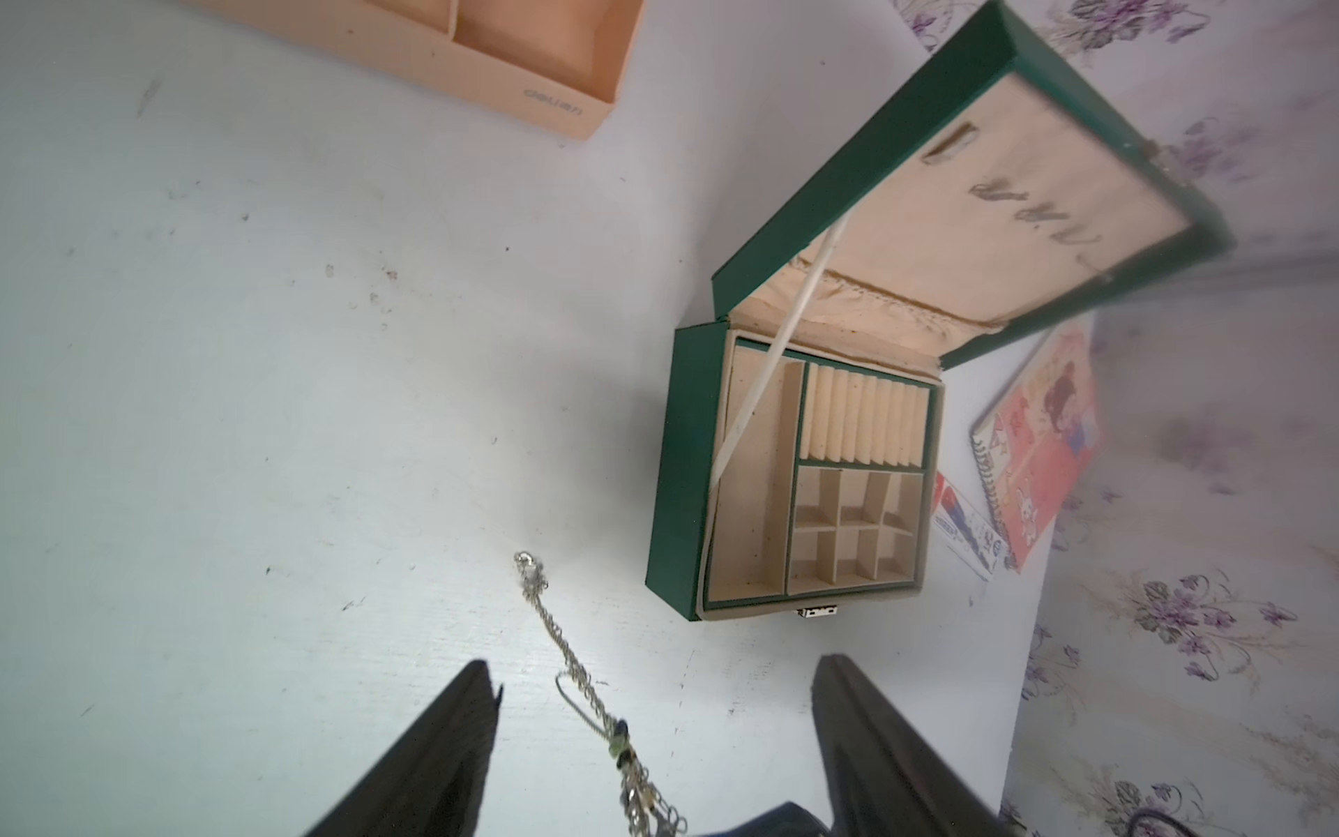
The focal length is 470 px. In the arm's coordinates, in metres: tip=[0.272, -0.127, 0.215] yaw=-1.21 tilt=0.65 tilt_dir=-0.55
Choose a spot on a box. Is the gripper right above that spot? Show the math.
Box: pixel (1020, 213)
Where the gripper would land: (477, 476)
Gap right in the picture ≈ 0.243 m
Gap up in the picture ≈ 0.132 m
Picture right, in the arm's axes = (cos(yaw), sin(yaw)) = (cos(-1.21), sin(-1.21)) = (0.353, -0.936)
Picture up, in the arm's axes = (-sin(yaw), cos(yaw)) = (0.936, 0.353)
Move = gap right * picture right + gap up * picture up = 0.243 * (0.353, -0.936) + 0.132 * (0.936, 0.353) = (0.209, -0.181) m
Goal = tip + move = (0.272, -0.127) + (0.209, -0.181) = (0.481, -0.308) m
Length of the move = sqrt(0.209^2 + (-0.181)^2) = 0.276 m
Lined up (within 0.02 m)? 0.276 >= 0.02, so no
